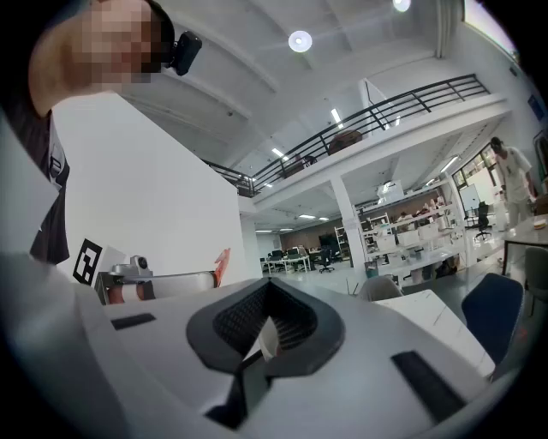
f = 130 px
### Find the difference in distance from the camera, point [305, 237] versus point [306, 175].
4.19 m behind.

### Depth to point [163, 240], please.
The depth is 0.79 m.

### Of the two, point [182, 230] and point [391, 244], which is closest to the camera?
That would be point [182, 230].

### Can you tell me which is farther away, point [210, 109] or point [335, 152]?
I'd go with point [210, 109].

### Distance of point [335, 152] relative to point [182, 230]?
Roughly 3.29 m.

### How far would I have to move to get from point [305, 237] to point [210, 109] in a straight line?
Straight line: 7.10 m.

